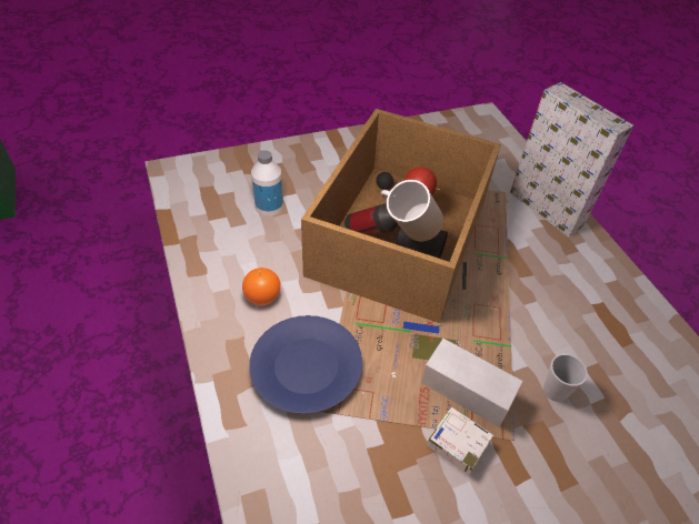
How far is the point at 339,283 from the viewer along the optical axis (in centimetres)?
116.2

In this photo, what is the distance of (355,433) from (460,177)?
66.9 centimetres

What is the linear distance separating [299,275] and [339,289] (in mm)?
91

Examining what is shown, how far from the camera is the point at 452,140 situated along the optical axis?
127.4 centimetres

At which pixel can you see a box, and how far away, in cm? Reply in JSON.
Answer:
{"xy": [471, 382], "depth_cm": 96.8}

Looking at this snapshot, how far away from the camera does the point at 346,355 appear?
1.06 m

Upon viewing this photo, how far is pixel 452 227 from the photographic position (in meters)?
1.30

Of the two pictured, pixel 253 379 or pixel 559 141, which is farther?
pixel 559 141

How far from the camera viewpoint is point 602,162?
113.7 cm

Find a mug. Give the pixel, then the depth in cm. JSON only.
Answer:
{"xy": [412, 205], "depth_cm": 115.7}

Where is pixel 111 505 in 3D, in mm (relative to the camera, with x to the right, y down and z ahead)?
(-658, 678, 1619)

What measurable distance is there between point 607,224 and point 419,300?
1690 millimetres

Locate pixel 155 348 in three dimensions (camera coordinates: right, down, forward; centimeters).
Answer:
(-65.3, 29.0, 195.5)

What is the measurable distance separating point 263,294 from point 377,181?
43.1 centimetres

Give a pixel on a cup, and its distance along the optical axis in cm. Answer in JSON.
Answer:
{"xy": [567, 373], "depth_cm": 102.3}

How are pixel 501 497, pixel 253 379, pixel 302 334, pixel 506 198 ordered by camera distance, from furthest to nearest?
pixel 506 198
pixel 302 334
pixel 253 379
pixel 501 497

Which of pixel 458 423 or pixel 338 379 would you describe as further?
pixel 338 379

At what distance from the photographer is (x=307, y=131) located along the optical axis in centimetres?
278.1

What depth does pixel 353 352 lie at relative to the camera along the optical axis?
41.70 inches

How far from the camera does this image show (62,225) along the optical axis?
2307 millimetres
